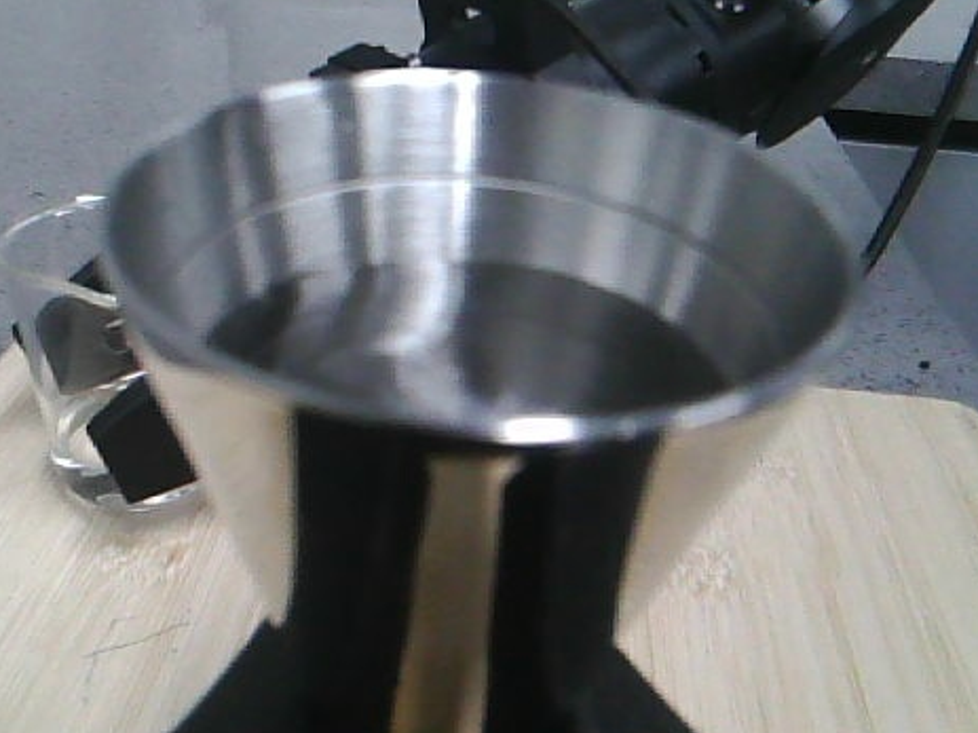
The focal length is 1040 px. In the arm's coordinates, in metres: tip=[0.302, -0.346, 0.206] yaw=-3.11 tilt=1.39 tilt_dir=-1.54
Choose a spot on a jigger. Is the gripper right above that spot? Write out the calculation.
Jigger: pixel (476, 328)
Going straight down, the gripper lands at: (428, 636)
Gap right in the picture ≈ 0.003 m
Gap up in the picture ≈ -0.005 m, ignoring height (the point only appears above the landing spot because of the viewpoint)
Picture right, in the arm's axes = (cos(yaw), sin(yaw)) = (cos(-3.11), sin(-3.11)) = (-1.000, -0.032)
Picture up, in the arm's axes = (-sin(yaw), cos(yaw)) = (0.032, -1.000)
Move = gap right · picture right + gap up · picture up = 0.003 · (-1.000, -0.032) + (-0.005) · (0.032, -1.000) = (-0.003, 0.005) m
Target = tip + move = (0.302, -0.346) + (-0.003, 0.005) = (0.299, -0.341) m
Distance to move = √((-0.003)² + 0.005²) = 0.006 m
Lined up (within 0.02 m)? 0.006 < 0.02, so yes
